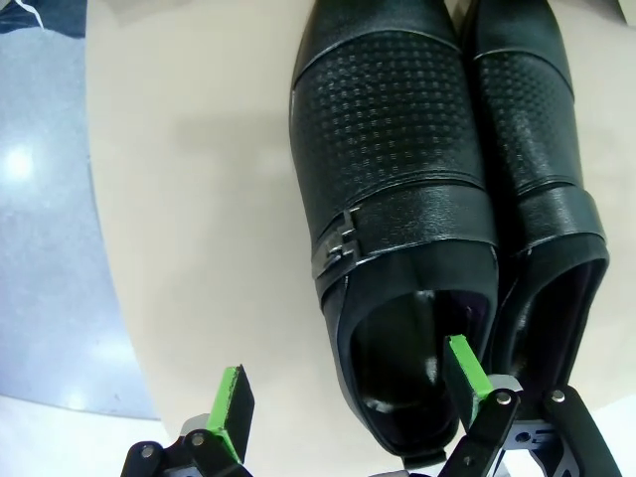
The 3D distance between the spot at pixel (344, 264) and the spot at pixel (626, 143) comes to 10.2 in.
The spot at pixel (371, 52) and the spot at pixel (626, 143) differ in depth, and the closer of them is the spot at pixel (371, 52).
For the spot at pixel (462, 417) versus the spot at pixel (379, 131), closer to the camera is the spot at pixel (462, 417).
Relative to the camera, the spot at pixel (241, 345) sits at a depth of 9.3 in.
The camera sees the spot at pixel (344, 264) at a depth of 5.5 in.
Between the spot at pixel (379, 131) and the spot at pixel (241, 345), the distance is 6.6 in.
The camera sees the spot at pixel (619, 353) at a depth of 11.1 in.
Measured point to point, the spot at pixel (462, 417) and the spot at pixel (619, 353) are 12.8 in apart.
